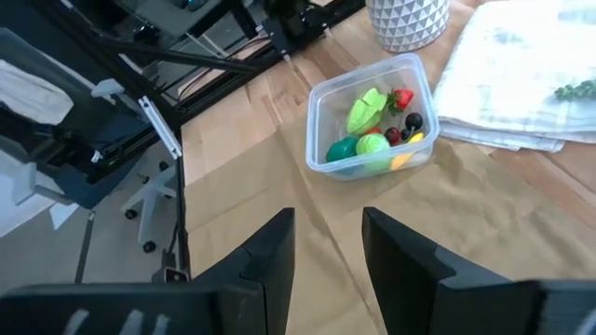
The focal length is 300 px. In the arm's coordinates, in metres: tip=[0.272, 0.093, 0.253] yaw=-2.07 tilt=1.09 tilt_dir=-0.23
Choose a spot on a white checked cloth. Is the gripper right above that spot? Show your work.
White checked cloth: pixel (524, 54)
Going straight down, the gripper lands: below the image
Error right in the image ~ 0.201 m
Error up in the image ~ 0.321 m
Image right, in the arm's axes = (cos(yaw), sin(yaw)) = (cos(-2.07), sin(-2.07)) = (-0.479, -0.878)
Image up, in the arm's axes = (-sin(yaw), cos(yaw)) = (0.878, -0.479)
Move = error right * image right + error up * image up = 0.201 * (-0.479, -0.878) + 0.321 * (0.878, -0.479) = (0.186, -0.330) m
New position = tip + move = (0.272, 0.093) + (0.186, -0.330) = (0.458, -0.237) m
Length of the move = sqrt(0.186**2 + (-0.330)**2) = 0.379 m
Lined up (within 0.02 m)? 0.379 >= 0.02, so no
